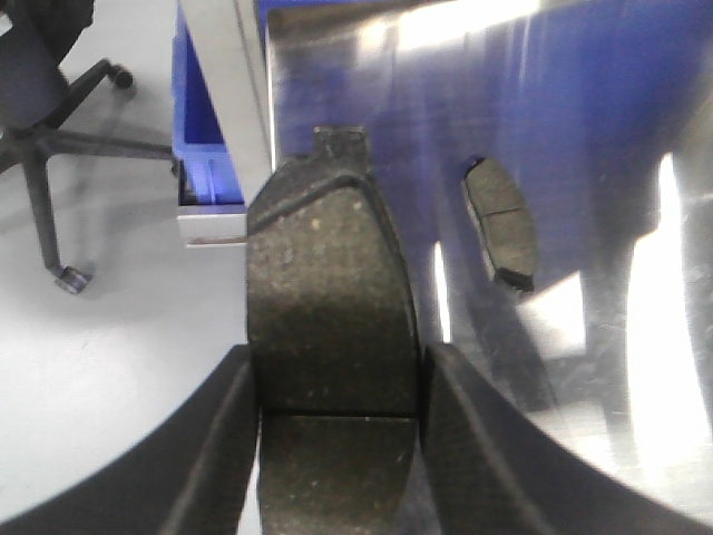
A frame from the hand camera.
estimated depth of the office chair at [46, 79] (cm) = 90
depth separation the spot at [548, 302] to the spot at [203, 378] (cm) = 76
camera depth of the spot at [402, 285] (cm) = 11
